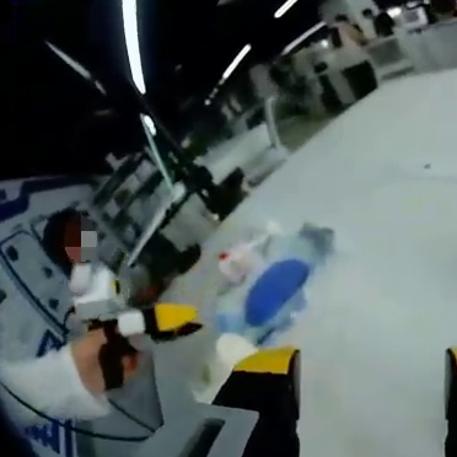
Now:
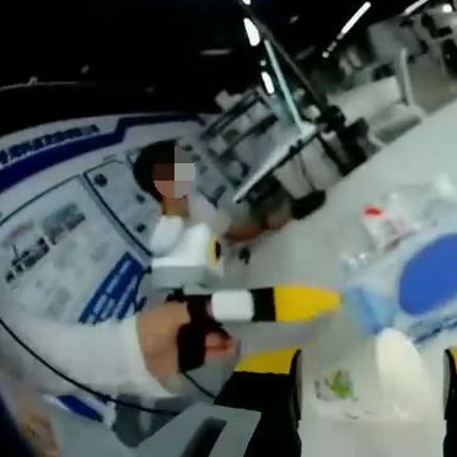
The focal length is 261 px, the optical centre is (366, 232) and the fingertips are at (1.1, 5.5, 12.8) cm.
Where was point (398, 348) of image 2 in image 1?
[238, 347]
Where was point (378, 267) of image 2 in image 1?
[234, 296]
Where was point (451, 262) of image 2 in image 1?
[279, 282]
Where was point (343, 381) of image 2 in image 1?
[206, 373]
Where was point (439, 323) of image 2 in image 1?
[270, 327]
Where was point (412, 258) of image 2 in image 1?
[254, 285]
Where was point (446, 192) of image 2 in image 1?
[274, 230]
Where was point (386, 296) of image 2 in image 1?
[238, 316]
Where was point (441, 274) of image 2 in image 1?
[271, 293]
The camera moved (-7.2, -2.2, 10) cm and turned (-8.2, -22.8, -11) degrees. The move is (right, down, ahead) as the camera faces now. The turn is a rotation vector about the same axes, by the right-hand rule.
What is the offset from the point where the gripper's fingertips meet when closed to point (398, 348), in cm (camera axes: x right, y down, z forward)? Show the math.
In image 1: (238, 347)
Lens distortion: too large to triangulate
Estimated depth ~ 17.6 cm
Right of the camera ~ 2.3 cm
Down from the camera ~ 8.4 cm
Offset = (right, down, depth) - fingertips = (2.3, 8.4, 17.6) - (1.1, 5.5, 12.8) = (1.2, 2.9, 4.8) cm
Would closing now pinch that exact spot? no
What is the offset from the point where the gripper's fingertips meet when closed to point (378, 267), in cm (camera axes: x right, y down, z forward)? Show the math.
In image 1: (234, 296)
Lens distortion: too large to triangulate
Estimated depth ~ 30.5 cm
Right of the camera = (x - centre x) * depth / focal length = (378 - 366) * 30.5 / 261 = 1.4 cm
Down from the camera = (y - centre y) * depth / focal length = (267 - 232) * 30.5 / 261 = 4.1 cm
Offset = (right, down, depth) - fingertips = (1.4, 4.1, 30.5) - (1.1, 5.5, 12.8) = (0.3, -1.4, 17.7) cm
Would closing now pinch that exact spot? no
